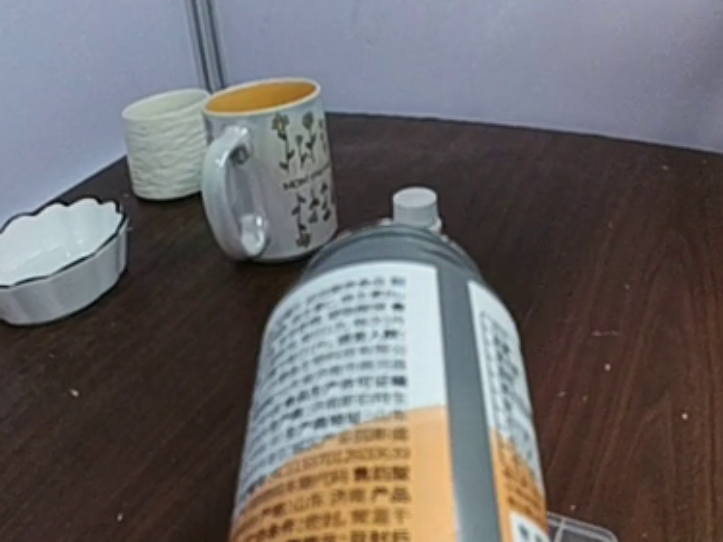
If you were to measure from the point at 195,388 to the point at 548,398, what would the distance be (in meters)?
0.200

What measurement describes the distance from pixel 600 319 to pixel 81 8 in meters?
0.668

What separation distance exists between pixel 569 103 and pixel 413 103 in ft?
0.662

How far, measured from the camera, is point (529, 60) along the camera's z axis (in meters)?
0.717

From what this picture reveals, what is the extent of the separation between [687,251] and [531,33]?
0.368 m

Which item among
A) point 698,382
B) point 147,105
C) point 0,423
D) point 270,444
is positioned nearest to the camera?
point 270,444

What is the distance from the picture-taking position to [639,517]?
258mm

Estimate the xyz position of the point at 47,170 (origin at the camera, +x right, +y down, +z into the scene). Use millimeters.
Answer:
(-361, -119, 685)

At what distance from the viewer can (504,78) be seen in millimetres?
742

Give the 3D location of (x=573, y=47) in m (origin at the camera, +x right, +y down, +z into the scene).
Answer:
(0.239, -0.256, 0.684)

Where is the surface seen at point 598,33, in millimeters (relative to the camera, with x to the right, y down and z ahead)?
(262, -268, 663)

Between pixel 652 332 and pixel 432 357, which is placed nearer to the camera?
pixel 432 357

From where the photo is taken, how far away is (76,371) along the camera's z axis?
39.1 cm

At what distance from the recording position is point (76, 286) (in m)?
0.436

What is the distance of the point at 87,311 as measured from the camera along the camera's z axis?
454 millimetres

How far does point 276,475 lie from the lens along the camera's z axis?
8.7 cm

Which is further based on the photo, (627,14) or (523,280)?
(627,14)

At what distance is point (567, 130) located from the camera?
738 millimetres

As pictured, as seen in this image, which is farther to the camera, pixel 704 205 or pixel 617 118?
pixel 617 118

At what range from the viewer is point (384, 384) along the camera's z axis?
0.092 metres

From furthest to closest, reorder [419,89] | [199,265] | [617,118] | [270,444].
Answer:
[419,89] → [617,118] → [199,265] → [270,444]

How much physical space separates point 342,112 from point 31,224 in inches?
16.07

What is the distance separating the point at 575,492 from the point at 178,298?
0.999 feet
